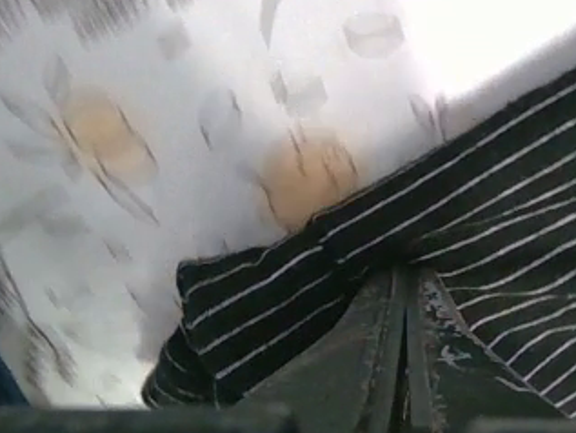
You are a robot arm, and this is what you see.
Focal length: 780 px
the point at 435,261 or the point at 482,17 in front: The point at 482,17
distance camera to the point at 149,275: 15.8 centimetres
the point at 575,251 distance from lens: 14.1 centimetres
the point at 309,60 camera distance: 13.2 centimetres
